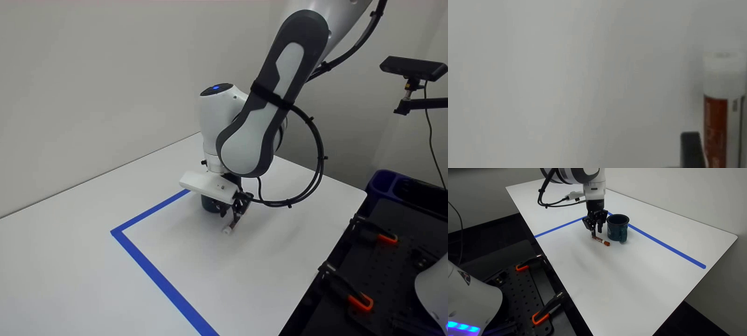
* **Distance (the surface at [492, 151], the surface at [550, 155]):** 0.03 m
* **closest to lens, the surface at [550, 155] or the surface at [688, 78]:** The surface at [688, 78]
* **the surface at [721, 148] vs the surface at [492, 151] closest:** The surface at [721, 148]
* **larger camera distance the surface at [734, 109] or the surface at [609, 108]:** The surface at [609, 108]
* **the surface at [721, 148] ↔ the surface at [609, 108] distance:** 0.06 m
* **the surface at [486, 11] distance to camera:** 0.20 m
